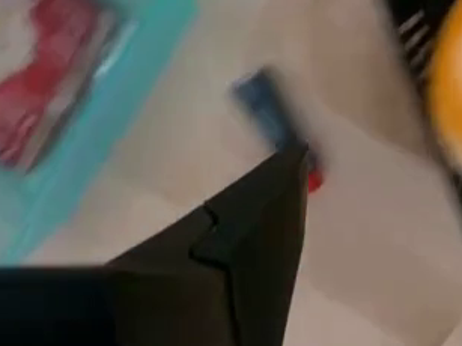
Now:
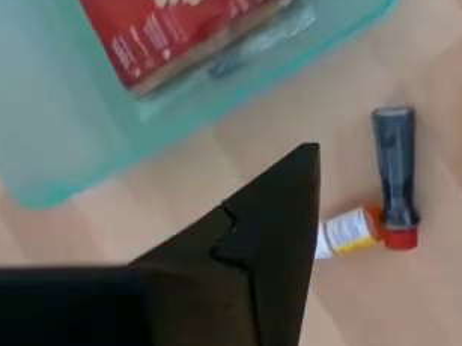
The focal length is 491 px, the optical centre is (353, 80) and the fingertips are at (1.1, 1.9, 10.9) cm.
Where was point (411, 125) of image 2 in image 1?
[266, 83]
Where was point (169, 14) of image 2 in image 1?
[11, 87]
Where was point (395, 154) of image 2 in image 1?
[263, 115]
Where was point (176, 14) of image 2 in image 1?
[18, 83]
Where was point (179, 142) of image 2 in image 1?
[85, 191]
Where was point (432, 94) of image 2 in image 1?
[278, 44]
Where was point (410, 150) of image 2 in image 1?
[276, 106]
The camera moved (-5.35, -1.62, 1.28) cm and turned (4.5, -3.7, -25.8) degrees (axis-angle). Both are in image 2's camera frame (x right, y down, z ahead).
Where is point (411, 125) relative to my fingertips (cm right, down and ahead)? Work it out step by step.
Match in image 1: (266, 83)
Lens distortion: small
Without the rotation = (266, 83) rotated by (-4.5, 3.7, 25.8) degrees = (296, 89)
Parallax in x = 296 − 411 = -115 px
Pixels from centre = 296 − 353 = -57 px
Depth = (focal length × move right − pixels from centre × move ahead) / parallax = (491 × (-5.35) − (-57) × 1.28) / (-115) = (-2626.85 − (-72.96)) / (-115) = -2553.89 / (-115) = 22.2 cm
Right of the camera = (x − centre x) × depth / focal length = (411 − 353) × 22.2 / 491 = 2.6 cm
Down from the camera = (y − centre y) × depth / focal length = (125 − 80) × 22.2 / 491 = 2.0 cm
From the fingertips = (right, down, depth) − fingertips = (2.6, 2.0, 22.2) − (1.1, 1.9, 10.9) = (1.5, 0.1, 11.3) cm
Is that point where the fingertips would close? no
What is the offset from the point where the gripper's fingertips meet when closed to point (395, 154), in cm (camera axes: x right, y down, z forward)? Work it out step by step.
Match in image 1: (263, 115)
Lens distortion: small
Without the rotation = (263, 115) rotated by (-4.5, 3.7, 25.8) degrees = (279, 117)
Parallax in x = 279 − 395 = -116 px
Pixels from centre = 279 − 353 = -74 px
Depth = (focal length × move right − pixels from centre × move ahead) / parallax = (491 × (-5.35) − (-74) × 1.28) / (-116) = (-2626.85 − (-94.72)) / (-116) = -2532.13 / (-116) = 21.8 cm
Right of the camera = (x − centre x) × depth / focal length = (395 − 353) × 21.8 / 491 = 1.9 cm
Down from the camera = (y − centre y) × depth / focal length = (154 − 80) × 21.8 / 491 = 3.3 cm
From the fingertips = (right, down, depth) − fingertips = (1.9, 3.3, 21.8) − (1.1, 1.9, 10.9) = (0.8, 1.4, 10.9) cm
Is that point where the fingertips would close? no
